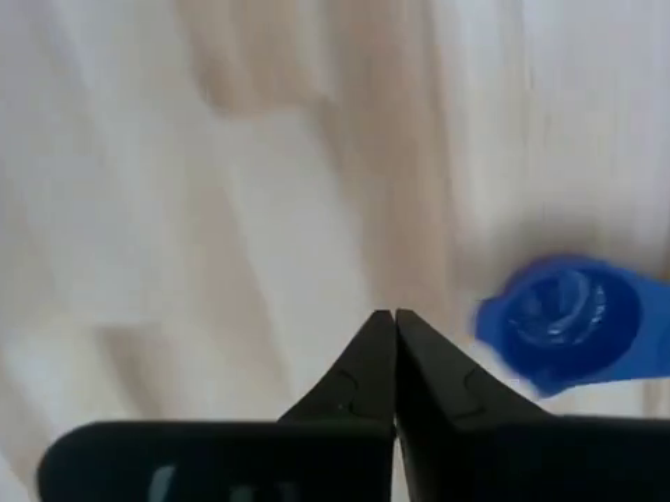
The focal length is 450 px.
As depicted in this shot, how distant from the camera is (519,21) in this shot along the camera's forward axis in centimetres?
13.6

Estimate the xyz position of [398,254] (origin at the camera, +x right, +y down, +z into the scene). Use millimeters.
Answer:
(25, 1, 175)

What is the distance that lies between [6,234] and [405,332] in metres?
0.181

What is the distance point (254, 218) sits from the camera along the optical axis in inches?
6.85

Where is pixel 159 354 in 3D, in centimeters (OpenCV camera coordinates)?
(-8.1, 4.8, 21.0)

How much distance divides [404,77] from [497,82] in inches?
1.18

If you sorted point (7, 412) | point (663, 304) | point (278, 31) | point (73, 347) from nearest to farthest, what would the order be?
1. point (278, 31)
2. point (663, 304)
3. point (73, 347)
4. point (7, 412)

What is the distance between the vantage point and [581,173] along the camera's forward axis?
15.4 cm

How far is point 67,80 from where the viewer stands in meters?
0.158

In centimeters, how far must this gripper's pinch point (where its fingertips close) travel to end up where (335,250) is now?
7.2

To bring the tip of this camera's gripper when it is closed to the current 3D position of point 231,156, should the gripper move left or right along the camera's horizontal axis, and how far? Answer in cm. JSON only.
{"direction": "left", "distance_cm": 5.0}

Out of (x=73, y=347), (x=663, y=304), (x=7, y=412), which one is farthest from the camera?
(x=7, y=412)

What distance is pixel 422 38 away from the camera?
141 millimetres

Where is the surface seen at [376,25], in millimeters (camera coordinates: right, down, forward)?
(13, -70, 140)

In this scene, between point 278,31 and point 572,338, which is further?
point 572,338

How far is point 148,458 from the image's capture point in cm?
3.5

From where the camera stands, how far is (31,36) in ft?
0.500

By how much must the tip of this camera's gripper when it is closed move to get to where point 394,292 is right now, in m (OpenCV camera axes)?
(0.011, -0.003, 0.074)

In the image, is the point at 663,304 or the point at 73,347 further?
the point at 73,347

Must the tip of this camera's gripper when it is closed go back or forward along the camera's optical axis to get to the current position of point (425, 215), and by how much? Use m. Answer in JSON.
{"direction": "forward", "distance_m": 0.058}

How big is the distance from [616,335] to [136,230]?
0.643ft

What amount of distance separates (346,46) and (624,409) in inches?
7.60

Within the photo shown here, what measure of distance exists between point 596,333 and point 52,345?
0.241 metres

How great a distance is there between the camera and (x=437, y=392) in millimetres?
66

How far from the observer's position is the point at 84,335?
0.209 m

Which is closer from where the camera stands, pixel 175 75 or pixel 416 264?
pixel 175 75

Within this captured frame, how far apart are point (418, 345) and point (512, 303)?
0.110 metres
